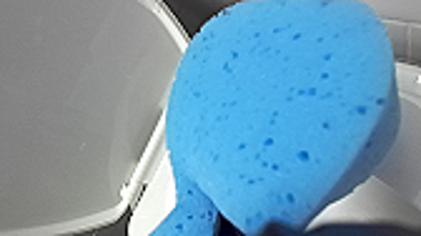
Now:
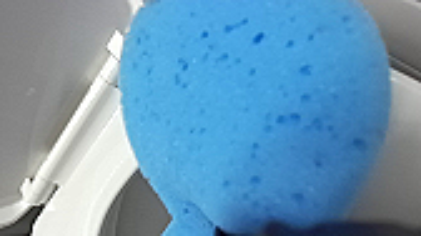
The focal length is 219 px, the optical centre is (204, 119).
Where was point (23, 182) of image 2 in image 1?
[121, 187]
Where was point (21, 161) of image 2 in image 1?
[121, 171]
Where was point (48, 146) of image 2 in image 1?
[136, 158]
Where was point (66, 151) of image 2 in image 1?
[151, 157]
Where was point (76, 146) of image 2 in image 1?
[157, 153]
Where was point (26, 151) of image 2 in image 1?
[125, 163]
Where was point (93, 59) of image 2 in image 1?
[163, 93]
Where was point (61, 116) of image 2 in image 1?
[145, 135]
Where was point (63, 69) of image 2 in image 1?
[147, 102]
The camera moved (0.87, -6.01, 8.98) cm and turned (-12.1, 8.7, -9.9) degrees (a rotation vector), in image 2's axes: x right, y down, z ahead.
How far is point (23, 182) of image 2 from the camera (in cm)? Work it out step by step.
In image 1: (121, 187)
Lens distortion: small
With the camera's turn undone = (121, 187) rotated by (12.1, -8.7, 9.9) degrees = (77, 124)
Shift in y = 124 - 182 = -58 px
Pixels from centre = 124 - 119 = 5 px
Depth = (focal length * move down - pixels from centre * move ahead) / shift = (219 * (-6.01) - 5 * 8.98) / (-58) = (-1316.19 - 44.9) / (-58) = -1361.09 / (-58) = 23.5 cm
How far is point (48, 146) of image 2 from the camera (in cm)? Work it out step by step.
In image 1: (136, 158)
Lens distortion: small
With the camera's turn undone = (136, 158) rotated by (12.1, -8.7, 9.9) degrees = (96, 97)
Shift in y = 97 - 146 = -49 px
Pixels from centre = 97 - 119 = -22 px
Depth = (focal length * move down - pixels from centre * move ahead) / shift = (219 * (-6.01) - (-22) * 8.98) / (-49) = (-1316.19 - (-197.56)) / (-49) = -1118.63 / (-49) = 22.8 cm
